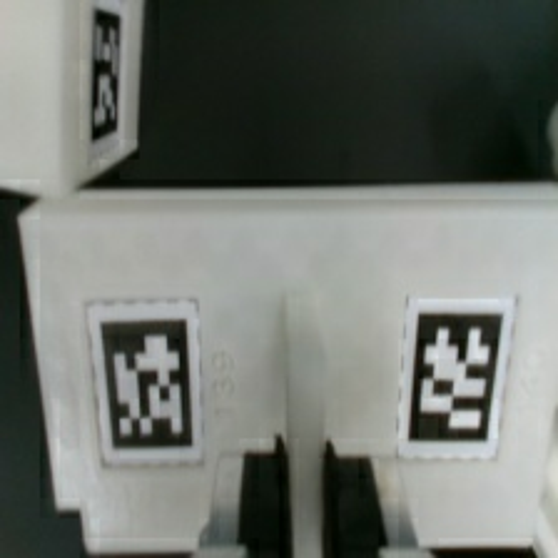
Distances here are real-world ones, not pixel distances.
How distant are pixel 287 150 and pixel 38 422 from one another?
0.121 metres

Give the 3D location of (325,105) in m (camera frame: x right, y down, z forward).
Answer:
(0.016, -0.035, 0.146)

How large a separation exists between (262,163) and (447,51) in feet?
0.237

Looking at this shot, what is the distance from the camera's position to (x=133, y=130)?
14.5 centimetres

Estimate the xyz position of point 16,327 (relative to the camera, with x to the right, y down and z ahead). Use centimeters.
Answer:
(-10.6, 1.2, 15.7)

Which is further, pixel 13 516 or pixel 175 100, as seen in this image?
pixel 13 516

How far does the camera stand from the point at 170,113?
0.147 metres

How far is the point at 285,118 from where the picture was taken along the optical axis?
0.482 ft

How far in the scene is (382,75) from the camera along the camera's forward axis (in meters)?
0.146

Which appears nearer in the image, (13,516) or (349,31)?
(349,31)

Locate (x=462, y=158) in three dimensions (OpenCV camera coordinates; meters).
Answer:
(0.069, -0.025, 0.153)

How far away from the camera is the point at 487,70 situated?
0.148 meters

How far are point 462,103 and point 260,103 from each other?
7.6 cm

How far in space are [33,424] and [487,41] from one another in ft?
0.651

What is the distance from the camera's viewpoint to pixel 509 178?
0.508ft

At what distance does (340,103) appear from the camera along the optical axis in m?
0.147

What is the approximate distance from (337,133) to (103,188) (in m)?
0.089

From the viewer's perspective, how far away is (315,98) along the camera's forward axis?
14.6 centimetres

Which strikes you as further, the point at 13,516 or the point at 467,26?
the point at 13,516

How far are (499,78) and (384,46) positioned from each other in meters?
0.045

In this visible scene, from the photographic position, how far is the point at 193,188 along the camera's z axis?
151 mm
